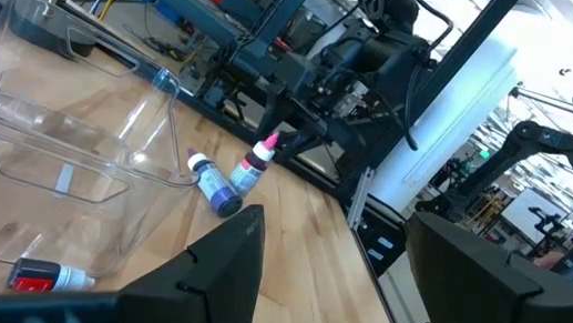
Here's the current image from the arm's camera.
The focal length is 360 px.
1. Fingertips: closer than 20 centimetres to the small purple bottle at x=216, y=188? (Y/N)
N
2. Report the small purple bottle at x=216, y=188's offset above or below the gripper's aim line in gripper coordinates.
down 12.3 centimetres
